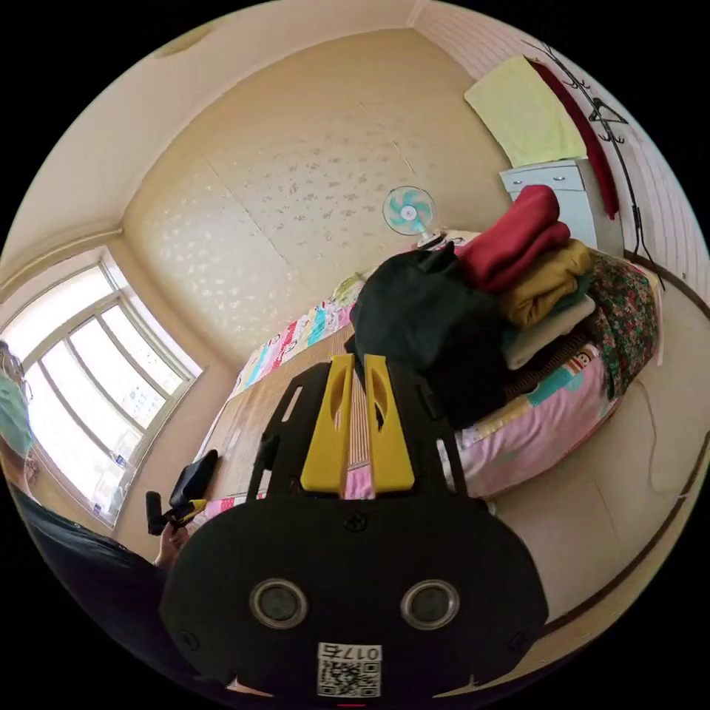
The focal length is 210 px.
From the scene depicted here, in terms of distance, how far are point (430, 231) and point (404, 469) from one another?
1740mm

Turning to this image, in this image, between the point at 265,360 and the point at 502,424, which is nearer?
the point at 502,424

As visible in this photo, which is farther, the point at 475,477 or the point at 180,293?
the point at 180,293

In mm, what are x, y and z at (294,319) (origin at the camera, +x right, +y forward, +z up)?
(-593, 1955, 435)

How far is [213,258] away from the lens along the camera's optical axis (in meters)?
1.56

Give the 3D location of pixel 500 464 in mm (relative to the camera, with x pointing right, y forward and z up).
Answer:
(258, 293, -177)

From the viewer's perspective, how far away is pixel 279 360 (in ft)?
4.57

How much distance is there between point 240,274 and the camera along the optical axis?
65.94 inches

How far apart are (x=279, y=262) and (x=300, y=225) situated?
14.82 inches

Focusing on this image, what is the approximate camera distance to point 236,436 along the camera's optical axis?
0.97m

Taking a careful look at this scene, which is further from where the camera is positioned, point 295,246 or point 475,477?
point 295,246

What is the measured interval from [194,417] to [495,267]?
2.25m

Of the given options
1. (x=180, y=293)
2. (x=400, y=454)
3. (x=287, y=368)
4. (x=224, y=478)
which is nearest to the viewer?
(x=400, y=454)

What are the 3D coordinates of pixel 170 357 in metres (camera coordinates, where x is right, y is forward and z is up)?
(-1.994, 1.717, 0.074)

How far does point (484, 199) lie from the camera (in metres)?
1.25

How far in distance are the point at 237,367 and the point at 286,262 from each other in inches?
52.70

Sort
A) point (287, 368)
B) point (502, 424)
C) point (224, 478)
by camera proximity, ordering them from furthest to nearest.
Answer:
point (287, 368), point (224, 478), point (502, 424)

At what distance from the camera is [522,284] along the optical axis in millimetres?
227

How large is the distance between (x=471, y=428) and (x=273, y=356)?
5.015 feet

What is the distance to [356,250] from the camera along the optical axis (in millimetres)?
1613

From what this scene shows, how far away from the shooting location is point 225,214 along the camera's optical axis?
134.8 cm

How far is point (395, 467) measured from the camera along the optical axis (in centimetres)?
6.4

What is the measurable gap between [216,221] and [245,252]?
437 mm
